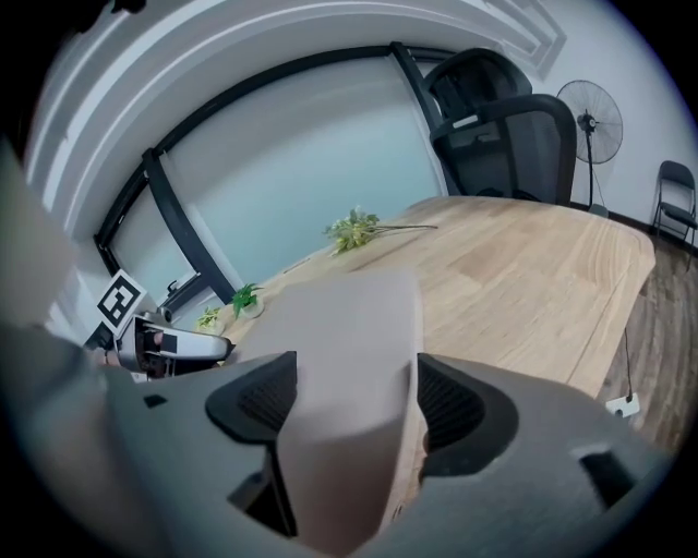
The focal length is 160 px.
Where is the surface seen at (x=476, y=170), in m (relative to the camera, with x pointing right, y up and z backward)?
(0.423, 0.357, -0.421)

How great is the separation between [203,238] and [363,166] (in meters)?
1.075

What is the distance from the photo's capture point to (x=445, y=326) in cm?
17.0

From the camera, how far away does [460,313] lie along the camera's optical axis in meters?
0.173

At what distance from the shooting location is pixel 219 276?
2.840 feet

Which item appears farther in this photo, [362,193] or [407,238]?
[362,193]

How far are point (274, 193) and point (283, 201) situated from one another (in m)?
0.067

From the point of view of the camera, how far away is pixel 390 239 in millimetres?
448

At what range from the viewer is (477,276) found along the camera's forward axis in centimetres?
20.5

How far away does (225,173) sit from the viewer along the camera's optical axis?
0.710 metres

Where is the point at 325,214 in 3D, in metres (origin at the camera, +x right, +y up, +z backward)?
(-0.152, 0.365, -0.933)

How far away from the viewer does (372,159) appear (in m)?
0.864

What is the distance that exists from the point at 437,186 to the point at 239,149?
4.229 ft

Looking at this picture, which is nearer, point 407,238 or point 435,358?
point 435,358

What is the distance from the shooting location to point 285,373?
77mm

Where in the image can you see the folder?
(349,361)

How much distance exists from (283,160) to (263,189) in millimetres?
193

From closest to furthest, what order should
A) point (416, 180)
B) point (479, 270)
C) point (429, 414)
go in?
point (429, 414), point (479, 270), point (416, 180)
